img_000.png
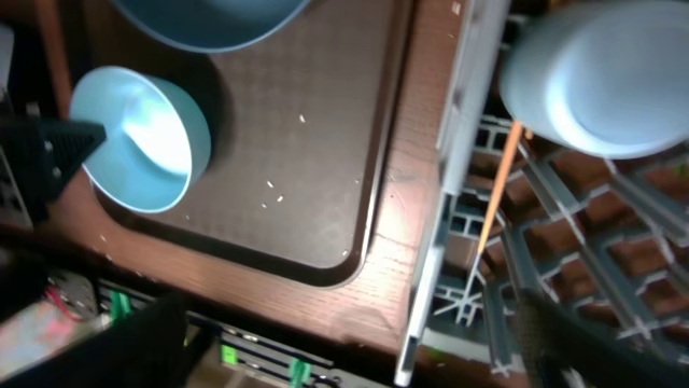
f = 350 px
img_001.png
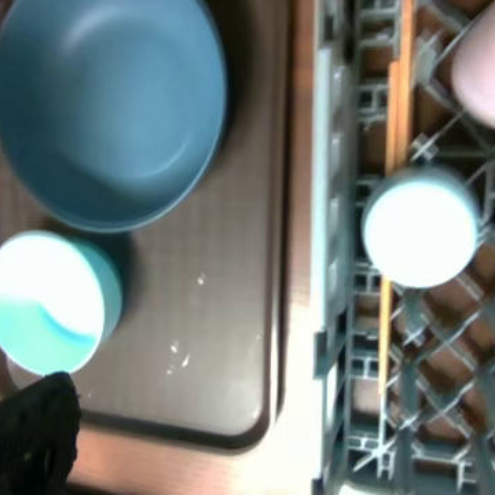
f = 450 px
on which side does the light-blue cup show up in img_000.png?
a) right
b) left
b
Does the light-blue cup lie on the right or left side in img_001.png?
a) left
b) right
b
